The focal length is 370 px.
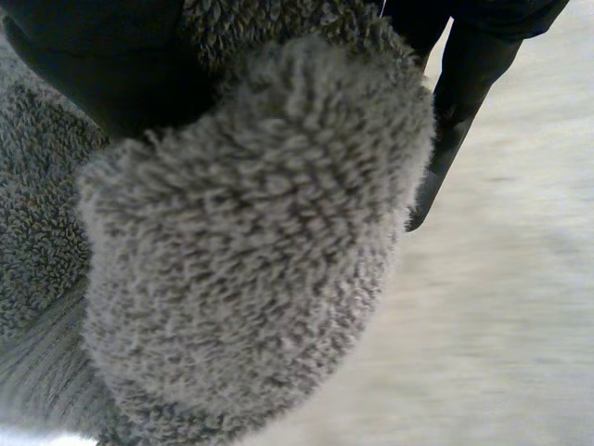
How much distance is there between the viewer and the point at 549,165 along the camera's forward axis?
20.60 inches

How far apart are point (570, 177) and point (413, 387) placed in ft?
1.208

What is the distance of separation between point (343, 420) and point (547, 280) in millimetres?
325

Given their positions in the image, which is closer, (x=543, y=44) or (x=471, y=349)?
(x=471, y=349)

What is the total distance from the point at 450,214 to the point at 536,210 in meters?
0.115

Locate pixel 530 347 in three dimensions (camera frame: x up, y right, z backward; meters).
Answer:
(-0.161, 0.300, -0.459)

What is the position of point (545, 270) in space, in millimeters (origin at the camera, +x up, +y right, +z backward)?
(-68, 335, -482)

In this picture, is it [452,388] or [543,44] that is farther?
[543,44]

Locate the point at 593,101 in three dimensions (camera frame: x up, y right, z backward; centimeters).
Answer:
(17.6, 44.6, -53.9)

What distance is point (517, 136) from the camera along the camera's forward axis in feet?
1.792

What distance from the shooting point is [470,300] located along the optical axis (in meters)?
0.489

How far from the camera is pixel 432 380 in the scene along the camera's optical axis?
0.468 m

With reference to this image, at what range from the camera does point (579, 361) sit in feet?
1.455

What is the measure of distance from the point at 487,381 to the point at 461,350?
0.148ft

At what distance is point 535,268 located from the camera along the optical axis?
48.6 centimetres

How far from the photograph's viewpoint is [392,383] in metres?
0.476

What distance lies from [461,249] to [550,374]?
18.2 cm

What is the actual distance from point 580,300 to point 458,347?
0.545 feet

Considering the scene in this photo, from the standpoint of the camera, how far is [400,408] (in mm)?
465

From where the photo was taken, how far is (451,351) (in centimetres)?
47.4
